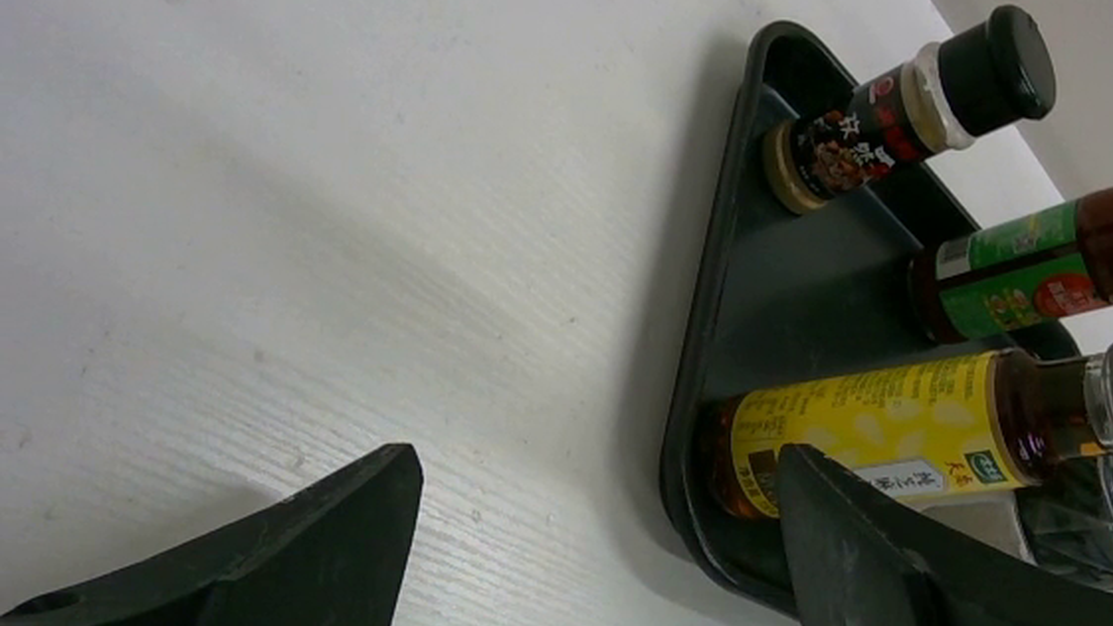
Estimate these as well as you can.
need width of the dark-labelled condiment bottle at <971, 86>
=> The estimated width of the dark-labelled condiment bottle at <971, 86> is 3.5cm.
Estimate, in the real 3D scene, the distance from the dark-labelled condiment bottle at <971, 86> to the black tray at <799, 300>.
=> The distance from the dark-labelled condiment bottle at <971, 86> to the black tray at <799, 300> is 10.3cm.
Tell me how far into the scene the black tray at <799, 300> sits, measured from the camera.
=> The distance between the lens and the black tray at <799, 300> is 32.7cm.
